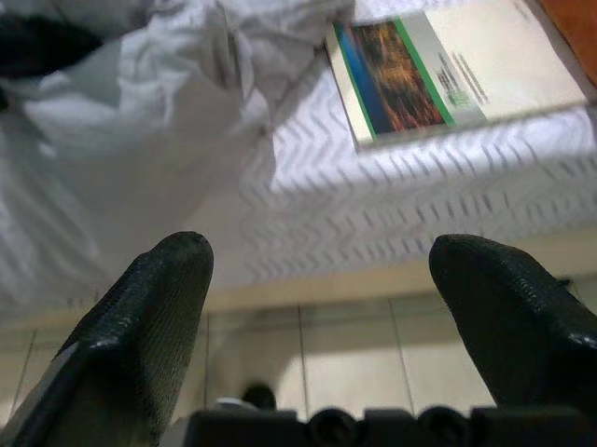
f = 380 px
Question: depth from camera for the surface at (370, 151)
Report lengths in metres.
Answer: Roughly 0.394 m

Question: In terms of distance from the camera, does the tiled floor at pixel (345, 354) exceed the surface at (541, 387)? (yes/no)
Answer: Yes

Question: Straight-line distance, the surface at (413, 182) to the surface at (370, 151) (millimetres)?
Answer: Roughly 57 mm

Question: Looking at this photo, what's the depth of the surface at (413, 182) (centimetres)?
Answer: Roughly 39.9 cm

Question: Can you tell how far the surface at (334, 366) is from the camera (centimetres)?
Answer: Roughly 70.8 cm

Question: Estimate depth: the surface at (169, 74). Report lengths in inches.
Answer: Roughly 9.8 in

